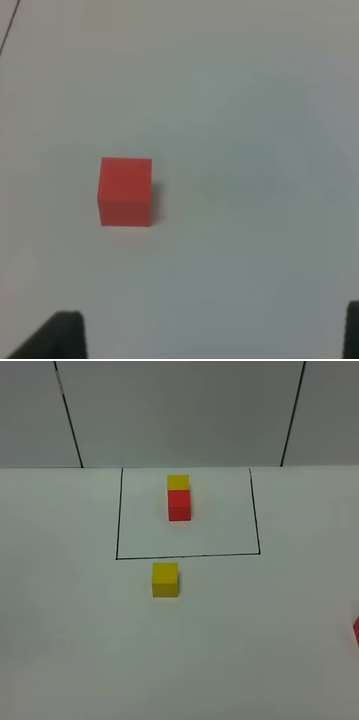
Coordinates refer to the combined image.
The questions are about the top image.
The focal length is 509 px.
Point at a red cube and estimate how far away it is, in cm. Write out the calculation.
Position in the image: (125, 191)
Endpoints: (125, 157), (125, 226)
Size in pixels = 226 − 157 = 69 px
True size ≈ 5.4 cm
Depth = focal length × true size / size in pixels = 509 × 5.4 / 69 = 39.8 cm
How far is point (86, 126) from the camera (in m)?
0.479
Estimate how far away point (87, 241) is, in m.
0.402
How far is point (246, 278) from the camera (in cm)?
39.2
